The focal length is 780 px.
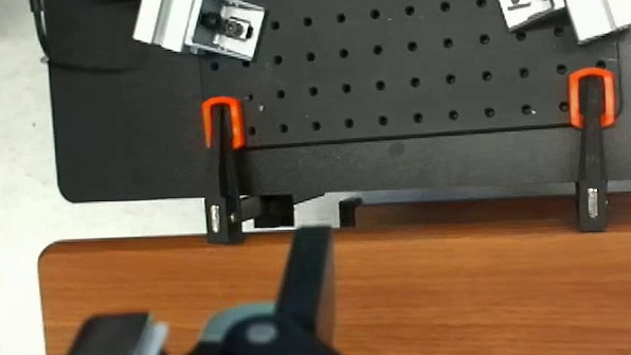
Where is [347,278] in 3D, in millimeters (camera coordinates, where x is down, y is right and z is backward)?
(73, 24, -569)

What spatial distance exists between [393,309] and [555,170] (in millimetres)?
153

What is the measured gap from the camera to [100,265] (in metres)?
0.636

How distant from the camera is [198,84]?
61.6 centimetres

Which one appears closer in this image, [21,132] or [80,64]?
[80,64]

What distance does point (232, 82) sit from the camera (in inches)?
23.85

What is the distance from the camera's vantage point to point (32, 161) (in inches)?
61.97

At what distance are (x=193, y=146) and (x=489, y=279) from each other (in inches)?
9.94

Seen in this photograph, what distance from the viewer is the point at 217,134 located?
594mm

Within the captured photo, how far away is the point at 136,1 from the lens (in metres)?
0.625

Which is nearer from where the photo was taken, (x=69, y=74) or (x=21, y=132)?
(x=69, y=74)

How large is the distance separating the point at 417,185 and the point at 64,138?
29.5 centimetres

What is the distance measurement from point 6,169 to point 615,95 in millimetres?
1351

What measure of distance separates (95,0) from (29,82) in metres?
0.996

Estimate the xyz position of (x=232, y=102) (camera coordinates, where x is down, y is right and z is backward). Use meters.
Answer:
(-0.057, -0.062, -0.599)

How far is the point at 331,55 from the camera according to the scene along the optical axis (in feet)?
1.887

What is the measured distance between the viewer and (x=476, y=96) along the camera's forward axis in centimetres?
54.0

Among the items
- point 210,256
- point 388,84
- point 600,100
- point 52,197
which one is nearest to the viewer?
point 600,100

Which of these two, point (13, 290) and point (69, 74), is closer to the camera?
point (69, 74)

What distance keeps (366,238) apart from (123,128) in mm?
221

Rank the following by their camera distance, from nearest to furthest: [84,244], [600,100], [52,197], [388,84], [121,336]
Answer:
[121,336]
[600,100]
[388,84]
[84,244]
[52,197]

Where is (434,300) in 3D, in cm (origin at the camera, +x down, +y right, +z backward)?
(8.7, 8.5, -54.8)

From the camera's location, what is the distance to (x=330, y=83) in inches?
22.75
